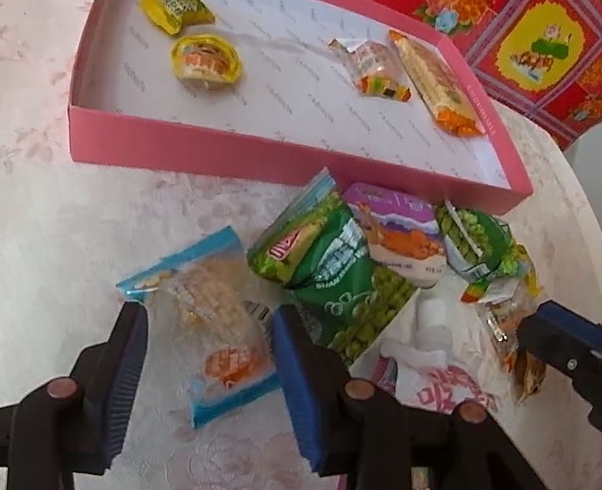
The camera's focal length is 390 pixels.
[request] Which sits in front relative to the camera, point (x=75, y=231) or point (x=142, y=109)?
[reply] Point (x=75, y=231).
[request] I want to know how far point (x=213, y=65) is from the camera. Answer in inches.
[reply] 6.7 inches.
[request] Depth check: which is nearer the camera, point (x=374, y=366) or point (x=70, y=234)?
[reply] Point (x=70, y=234).
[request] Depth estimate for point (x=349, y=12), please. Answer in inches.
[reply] 10.8 inches.
